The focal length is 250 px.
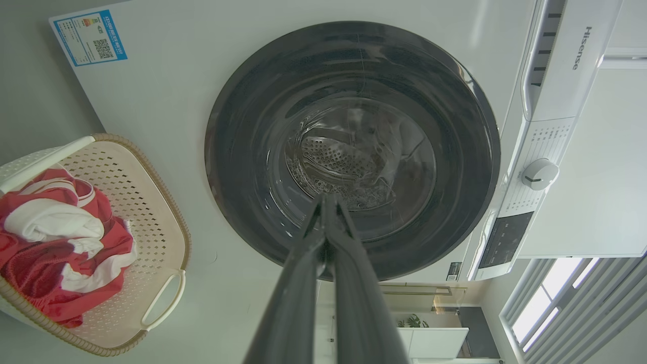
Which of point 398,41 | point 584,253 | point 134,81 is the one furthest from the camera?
point 584,253

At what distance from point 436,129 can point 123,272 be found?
0.622 metres

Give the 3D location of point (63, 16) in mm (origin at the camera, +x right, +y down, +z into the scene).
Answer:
(-413, -282, 358)

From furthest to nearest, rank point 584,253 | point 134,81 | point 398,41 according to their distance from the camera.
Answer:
point 584,253 → point 134,81 → point 398,41

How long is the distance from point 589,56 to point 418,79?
0.262m

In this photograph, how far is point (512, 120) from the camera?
386 mm

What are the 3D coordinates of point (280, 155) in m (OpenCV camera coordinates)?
(-0.080, -0.071, 0.468)

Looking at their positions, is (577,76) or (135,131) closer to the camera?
(577,76)

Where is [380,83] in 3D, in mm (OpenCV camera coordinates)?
(85, -162, 362)

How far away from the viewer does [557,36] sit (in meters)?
0.321

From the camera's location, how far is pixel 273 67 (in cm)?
35.1

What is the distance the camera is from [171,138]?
1.464 ft

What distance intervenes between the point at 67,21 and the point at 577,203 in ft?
3.278

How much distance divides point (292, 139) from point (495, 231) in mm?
471

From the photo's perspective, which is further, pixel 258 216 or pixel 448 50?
pixel 258 216

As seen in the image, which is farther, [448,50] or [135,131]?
[135,131]

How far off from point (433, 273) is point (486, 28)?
501 millimetres

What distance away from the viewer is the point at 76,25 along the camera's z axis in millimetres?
362

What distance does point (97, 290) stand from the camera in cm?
40.4

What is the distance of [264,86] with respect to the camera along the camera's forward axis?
369 millimetres

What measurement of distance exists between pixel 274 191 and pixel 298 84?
0.214 m

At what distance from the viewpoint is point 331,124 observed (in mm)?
449

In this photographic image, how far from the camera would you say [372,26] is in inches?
12.49
